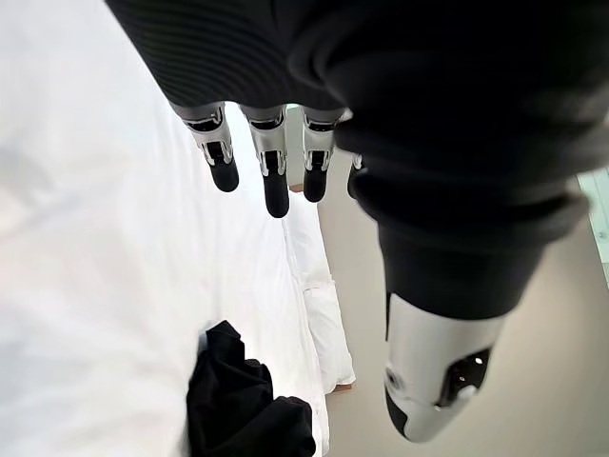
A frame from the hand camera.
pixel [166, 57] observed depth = 0.07 meters
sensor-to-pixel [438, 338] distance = 0.08 meters
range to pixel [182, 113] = 0.11 meters
